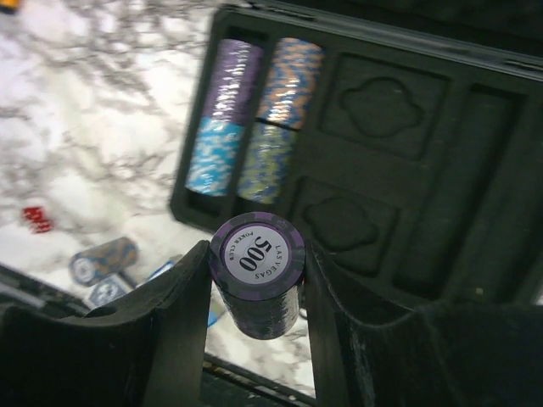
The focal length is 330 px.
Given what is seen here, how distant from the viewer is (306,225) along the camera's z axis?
31.1 cm

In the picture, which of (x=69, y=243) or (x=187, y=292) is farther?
(x=69, y=243)

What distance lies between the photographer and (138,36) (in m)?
0.376

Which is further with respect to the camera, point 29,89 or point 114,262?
point 29,89

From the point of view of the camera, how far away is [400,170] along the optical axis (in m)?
0.269

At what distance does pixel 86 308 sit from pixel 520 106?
0.543m

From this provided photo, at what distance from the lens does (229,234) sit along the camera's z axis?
138 mm

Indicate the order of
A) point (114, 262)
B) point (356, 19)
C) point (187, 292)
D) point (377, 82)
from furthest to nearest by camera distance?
point (114, 262) → point (377, 82) → point (356, 19) → point (187, 292)

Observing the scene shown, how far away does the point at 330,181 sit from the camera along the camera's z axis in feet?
0.940

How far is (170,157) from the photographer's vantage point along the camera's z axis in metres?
0.387

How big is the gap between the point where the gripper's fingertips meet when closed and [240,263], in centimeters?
3.5

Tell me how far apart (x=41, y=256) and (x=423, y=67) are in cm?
52.9

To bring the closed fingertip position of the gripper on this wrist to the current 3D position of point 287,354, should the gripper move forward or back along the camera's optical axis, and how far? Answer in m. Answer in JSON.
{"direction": "back", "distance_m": 0.106}

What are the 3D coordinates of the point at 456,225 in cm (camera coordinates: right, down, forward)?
(15.4, 1.6, 28.0)

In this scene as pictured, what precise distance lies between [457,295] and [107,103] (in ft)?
1.413

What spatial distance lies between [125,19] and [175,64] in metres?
0.083

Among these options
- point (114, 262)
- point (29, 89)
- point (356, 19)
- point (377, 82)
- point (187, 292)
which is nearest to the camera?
point (187, 292)

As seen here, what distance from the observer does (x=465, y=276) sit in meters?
0.267

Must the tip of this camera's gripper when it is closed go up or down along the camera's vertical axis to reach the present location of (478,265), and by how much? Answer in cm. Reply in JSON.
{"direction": "down", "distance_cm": 3.2}

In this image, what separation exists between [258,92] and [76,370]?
286 millimetres

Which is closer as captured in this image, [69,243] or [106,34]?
[106,34]

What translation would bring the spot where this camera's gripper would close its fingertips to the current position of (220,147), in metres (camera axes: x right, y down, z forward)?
(-0.042, -0.071, 0.147)

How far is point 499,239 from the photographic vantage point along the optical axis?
0.906 ft

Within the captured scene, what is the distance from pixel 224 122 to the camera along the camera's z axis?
291 mm

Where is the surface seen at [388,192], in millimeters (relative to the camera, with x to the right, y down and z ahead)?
(94, -11, 274)

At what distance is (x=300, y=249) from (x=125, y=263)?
1.092ft

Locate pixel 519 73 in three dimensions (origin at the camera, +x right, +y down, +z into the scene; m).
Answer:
(0.178, -0.096, 0.239)
